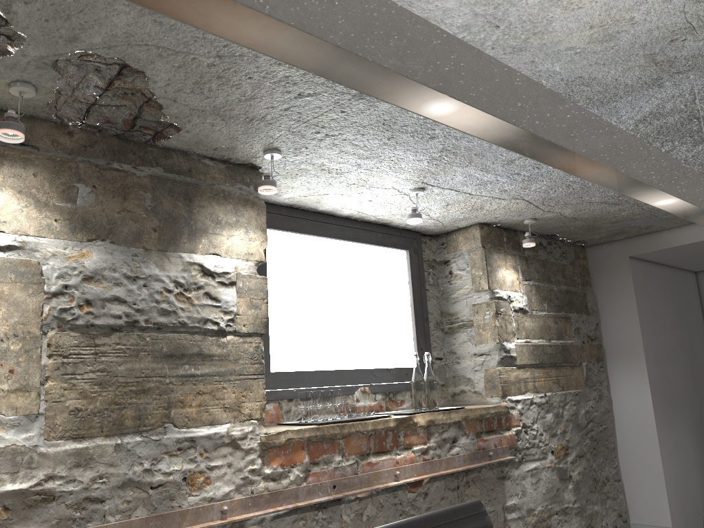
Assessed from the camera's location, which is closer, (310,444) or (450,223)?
(310,444)

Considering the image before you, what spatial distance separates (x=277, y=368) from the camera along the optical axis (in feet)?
9.63

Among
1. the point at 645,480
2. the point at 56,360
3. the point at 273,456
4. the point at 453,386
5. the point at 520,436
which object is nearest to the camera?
the point at 56,360

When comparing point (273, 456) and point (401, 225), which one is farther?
point (401, 225)

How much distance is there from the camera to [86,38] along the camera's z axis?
1599 mm

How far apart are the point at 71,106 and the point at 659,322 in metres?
4.21

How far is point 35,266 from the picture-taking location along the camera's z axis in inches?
75.3

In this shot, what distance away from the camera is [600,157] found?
1257 mm

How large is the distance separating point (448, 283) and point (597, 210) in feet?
3.21

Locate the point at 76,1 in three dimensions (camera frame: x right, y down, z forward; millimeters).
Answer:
(-654, -625, 1449)

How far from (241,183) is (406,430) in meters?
1.38

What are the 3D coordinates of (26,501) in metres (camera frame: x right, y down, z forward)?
(-0.95, 0.69, 1.77)

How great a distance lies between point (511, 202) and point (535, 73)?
4.75ft

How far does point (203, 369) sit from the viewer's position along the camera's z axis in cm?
224

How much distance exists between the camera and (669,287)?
15.8 feet

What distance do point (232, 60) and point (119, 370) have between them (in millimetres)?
1067

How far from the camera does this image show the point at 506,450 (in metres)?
3.35

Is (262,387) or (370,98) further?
(262,387)

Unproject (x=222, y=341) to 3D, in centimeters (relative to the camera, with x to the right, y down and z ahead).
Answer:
(-49, 29, 231)

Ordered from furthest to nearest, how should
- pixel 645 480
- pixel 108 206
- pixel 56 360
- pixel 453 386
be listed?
pixel 645 480 > pixel 453 386 > pixel 108 206 > pixel 56 360

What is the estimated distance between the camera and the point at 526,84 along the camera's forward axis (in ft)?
3.60

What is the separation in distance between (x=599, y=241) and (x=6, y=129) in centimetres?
392

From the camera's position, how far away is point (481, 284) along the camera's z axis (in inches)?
143
